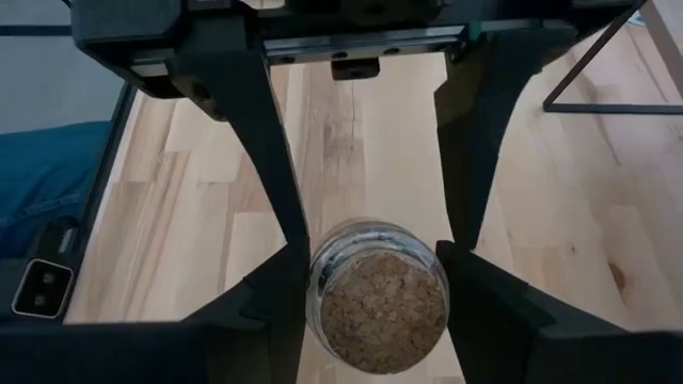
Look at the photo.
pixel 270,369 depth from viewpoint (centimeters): 6
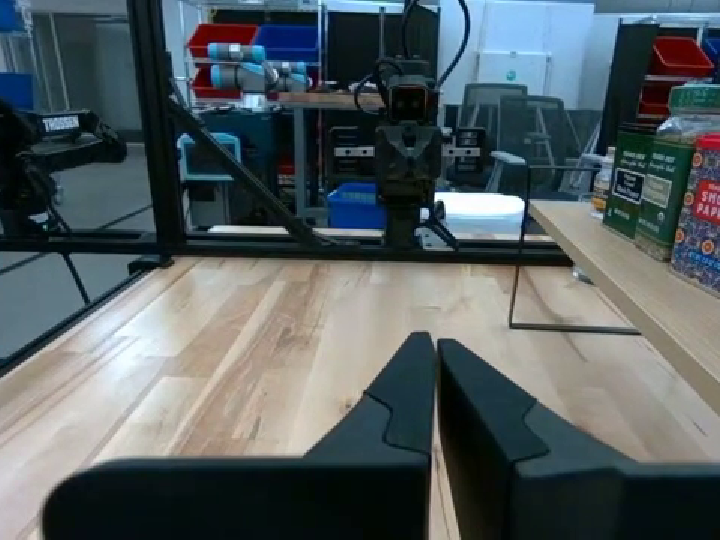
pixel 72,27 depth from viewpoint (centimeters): 457
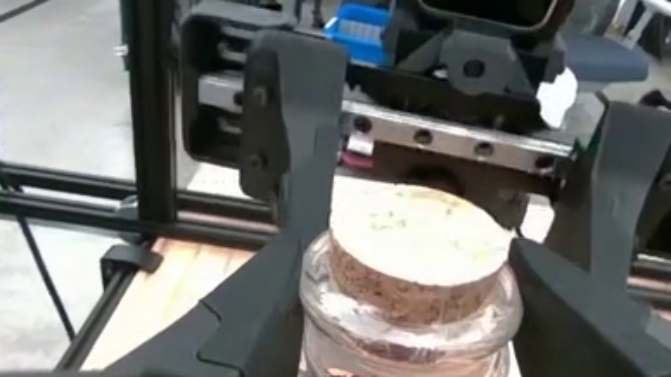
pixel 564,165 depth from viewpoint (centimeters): 18
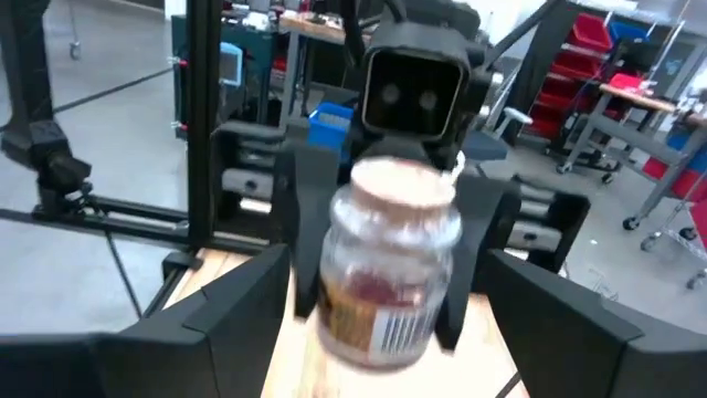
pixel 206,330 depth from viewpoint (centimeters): 6
